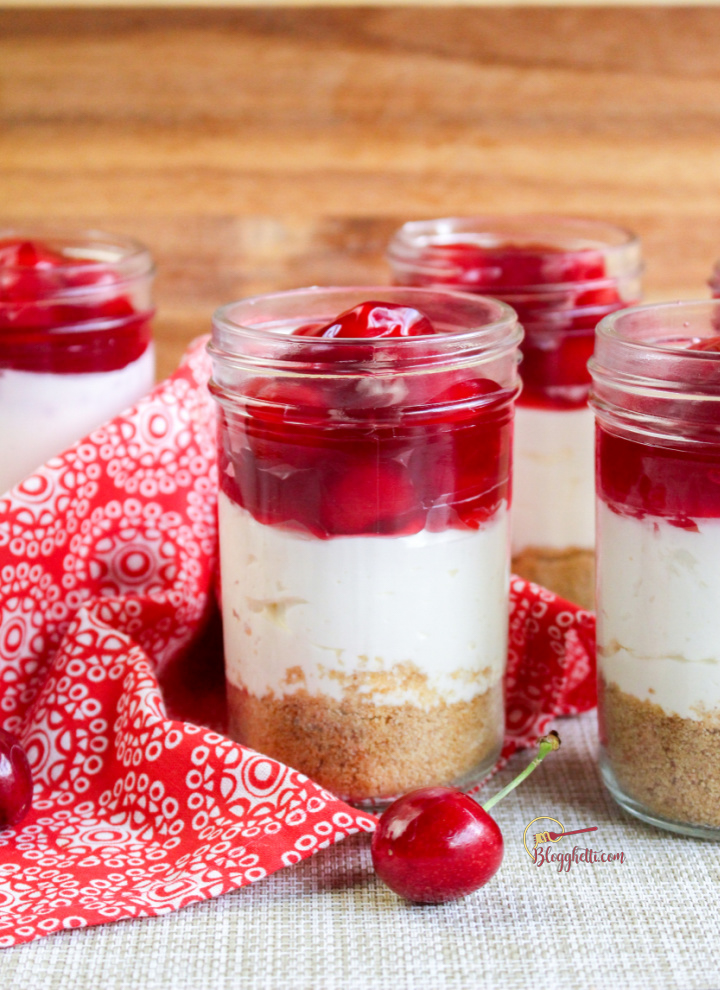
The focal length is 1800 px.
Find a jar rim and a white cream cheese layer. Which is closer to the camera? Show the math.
Jar rim: at (294, 312), depth ~ 43.1 cm
White cream cheese layer: at (365, 612), depth ~ 39.1 cm
Compare the depths: 39.1 < 43.1
Answer: white cream cheese layer
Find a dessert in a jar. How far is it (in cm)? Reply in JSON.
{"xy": [366, 531], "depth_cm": 38.4}
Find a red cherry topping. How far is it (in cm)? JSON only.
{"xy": [369, 439], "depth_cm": 37.9}
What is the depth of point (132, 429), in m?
0.449
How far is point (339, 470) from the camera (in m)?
0.379
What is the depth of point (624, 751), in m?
0.397
